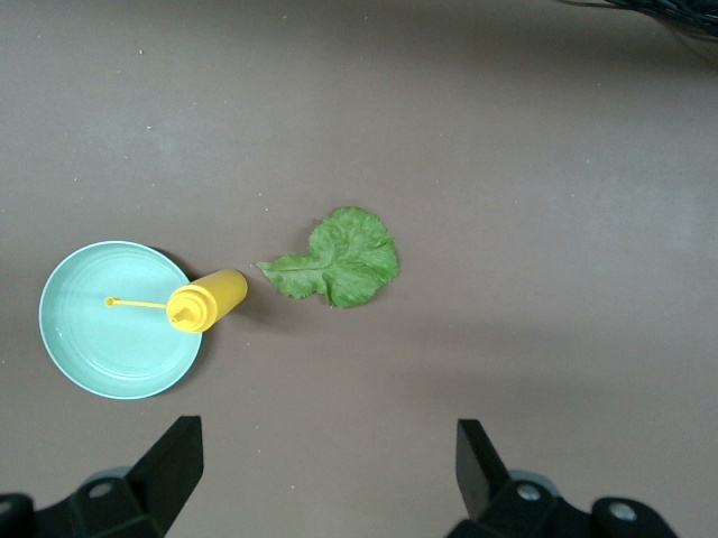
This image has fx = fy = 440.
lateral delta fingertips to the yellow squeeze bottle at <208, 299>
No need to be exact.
left by 14 centimeters

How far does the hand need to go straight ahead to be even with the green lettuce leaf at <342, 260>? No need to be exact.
about 38 centimeters

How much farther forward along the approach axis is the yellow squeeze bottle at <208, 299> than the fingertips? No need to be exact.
about 27 centimeters

